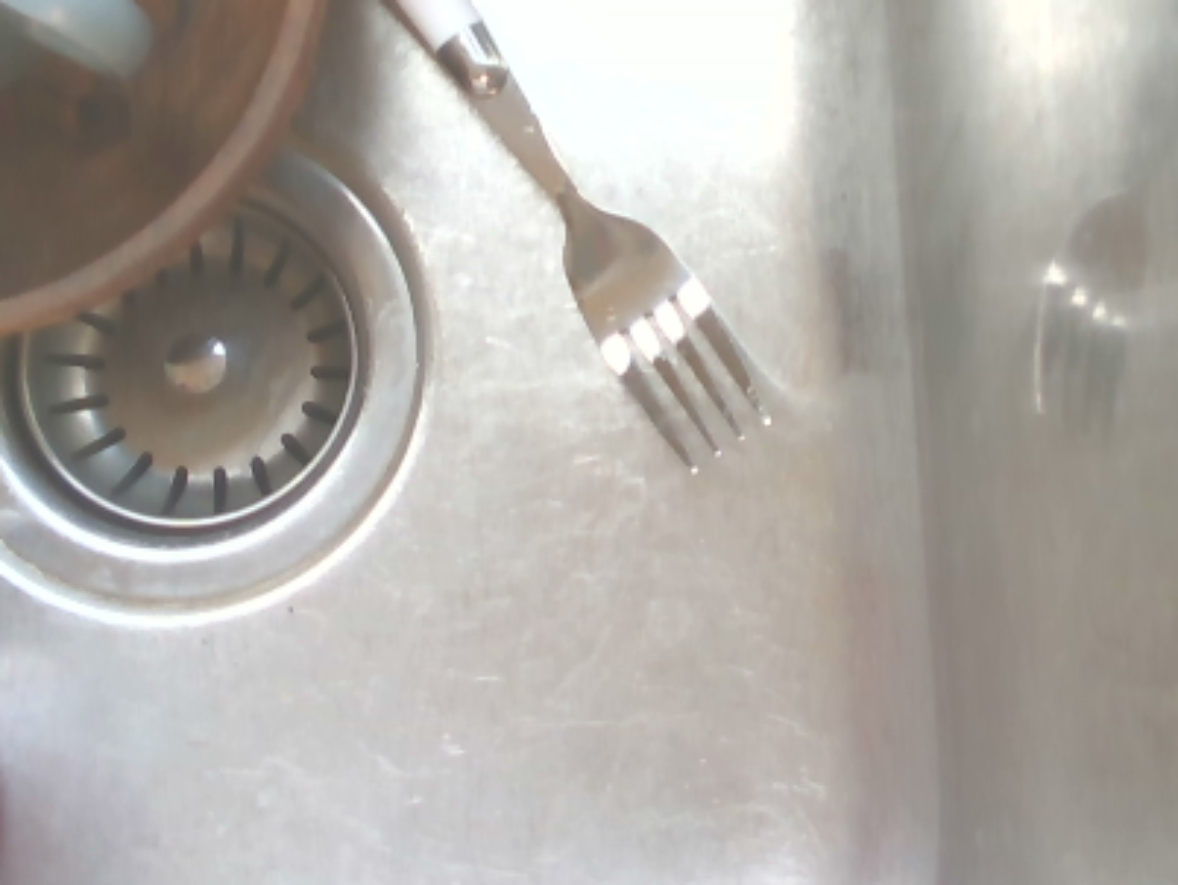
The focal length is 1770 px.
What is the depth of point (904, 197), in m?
0.395
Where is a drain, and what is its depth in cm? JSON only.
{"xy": [186, 405], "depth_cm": 41.6}
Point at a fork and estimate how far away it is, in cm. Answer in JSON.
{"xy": [654, 320], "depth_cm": 40.6}
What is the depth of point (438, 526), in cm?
40.4
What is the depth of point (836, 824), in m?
0.398
